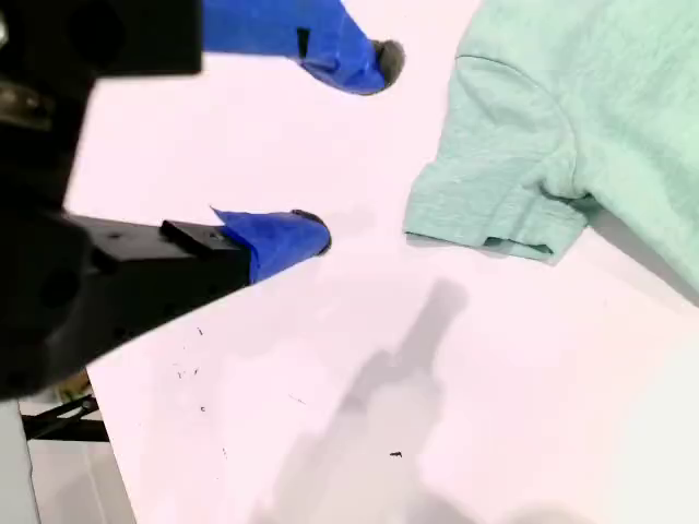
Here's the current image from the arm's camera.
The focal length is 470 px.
I'd like the distance from the camera to the t-shirt @ 513,176. In inches, please. A rough figure will do. Spell it out.
Answer:
Seven inches.
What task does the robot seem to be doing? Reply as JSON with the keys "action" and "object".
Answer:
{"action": "reaching to grasp or handle", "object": "garment"}
Compare the depth of the spot at 245,76 and the spot at 611,30. Which is farther?
Answer:
The spot at 245,76.
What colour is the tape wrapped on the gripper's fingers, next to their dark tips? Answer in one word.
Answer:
Blue
Is the spot at 277,318 in front of the spot at 514,277, as seen from the camera? Write 1 for yes and 0 for no.
Answer:
0
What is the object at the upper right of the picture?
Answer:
a light green t-shirt
